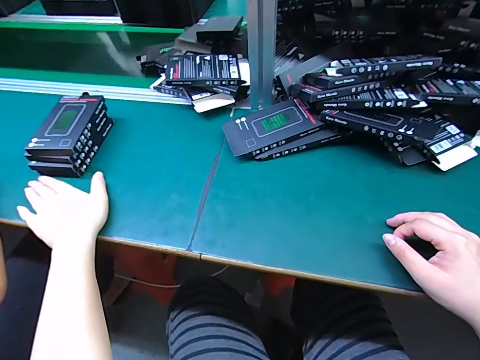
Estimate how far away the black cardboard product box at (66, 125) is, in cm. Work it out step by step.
Edge pixels: (26, 151), (102, 96)
Real size ≈ 15.9 cm
Size in pixels = sqrt((102 - 26)^2 + (151 - 96)^2) = 94 px
Focal length ≈ 270 px
Distance from the camera = focal length * real size / size in pixels = 270 * 15.9 / 94 = 45.7 cm
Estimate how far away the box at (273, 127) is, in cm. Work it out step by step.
Edge pixels: (231, 150), (318, 118)
Real size ≈ 15.5 cm
Size in pixels = sqrt((318 - 231)^2 + (150 - 118)^2) = 93 px
Distance from the camera = focal length * real size / size in pixels = 270 * 15.5 / 93 = 45.0 cm
